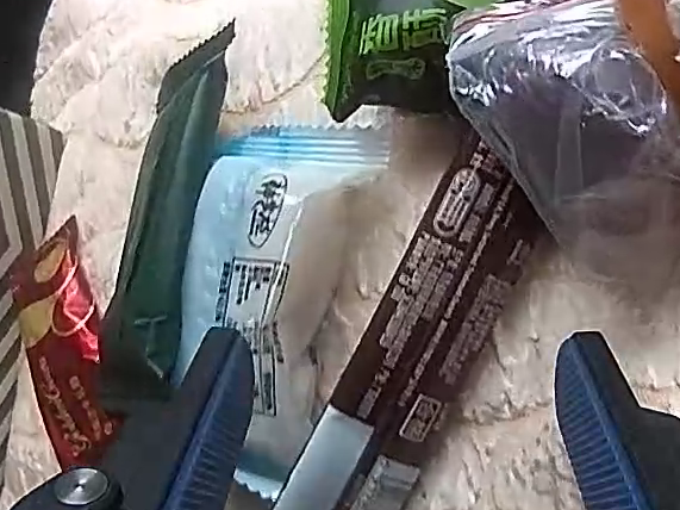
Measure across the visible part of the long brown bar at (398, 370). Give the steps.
True size: about 2.2 cm
Edge pixels: (356, 348), (455, 400)
Apparent size = sqrt((455 - 356)^2 + (400 - 348)^2) = 112 px
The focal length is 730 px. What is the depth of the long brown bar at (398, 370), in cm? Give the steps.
Depth = focal length * true size / apparent size = 730 * 2.2 / 112 = 14.3 cm
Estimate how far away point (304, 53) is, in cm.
19.1
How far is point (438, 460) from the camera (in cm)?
14.3
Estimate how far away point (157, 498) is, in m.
0.08
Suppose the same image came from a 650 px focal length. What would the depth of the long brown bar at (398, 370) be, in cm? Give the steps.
Depth = focal length * true size / apparent size = 650 * 2.2 / 112 = 12.8 cm
